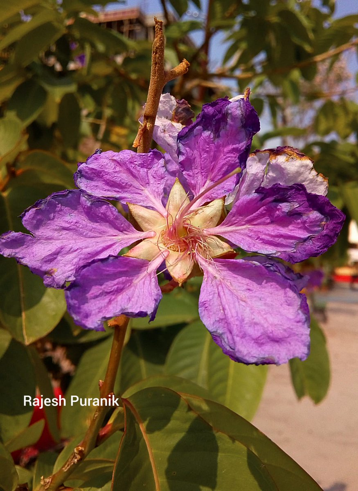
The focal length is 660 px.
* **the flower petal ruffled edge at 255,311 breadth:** 2.3 cm
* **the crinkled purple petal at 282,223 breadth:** 1.7 cm
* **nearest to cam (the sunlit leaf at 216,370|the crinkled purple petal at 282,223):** the crinkled purple petal
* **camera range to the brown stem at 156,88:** 14.8 cm
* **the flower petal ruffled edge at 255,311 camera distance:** 14.7 cm
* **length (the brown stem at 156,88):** 3.0 cm
